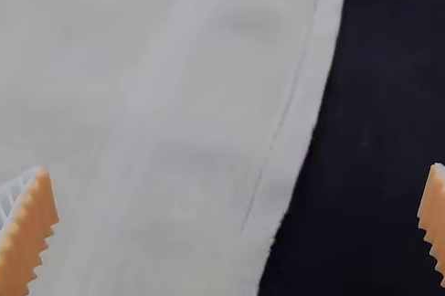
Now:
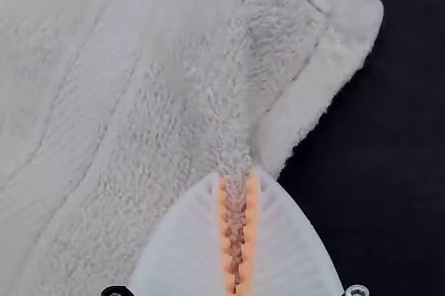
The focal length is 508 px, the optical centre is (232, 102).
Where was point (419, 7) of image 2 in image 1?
out of view
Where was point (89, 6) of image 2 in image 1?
[167, 4]
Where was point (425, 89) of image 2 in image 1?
[376, 20]
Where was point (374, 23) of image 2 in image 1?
out of view
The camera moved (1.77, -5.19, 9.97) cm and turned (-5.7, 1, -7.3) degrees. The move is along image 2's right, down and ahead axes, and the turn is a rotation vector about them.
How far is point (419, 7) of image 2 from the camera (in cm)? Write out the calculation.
Same point in image 1: out of view, so can't triangulate
Estimated depth ≈ 14.9 cm
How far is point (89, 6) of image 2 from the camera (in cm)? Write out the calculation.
Same point in image 1: (167, 4)
Lens distortion: too large to triangulate
Estimated depth ≈ 16.5 cm
